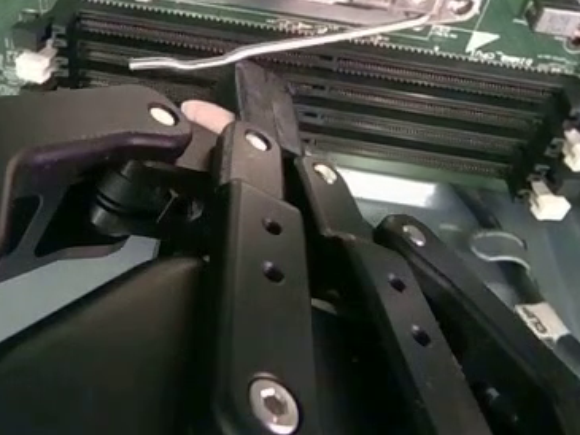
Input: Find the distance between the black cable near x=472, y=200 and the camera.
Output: ~20.0 centimetres
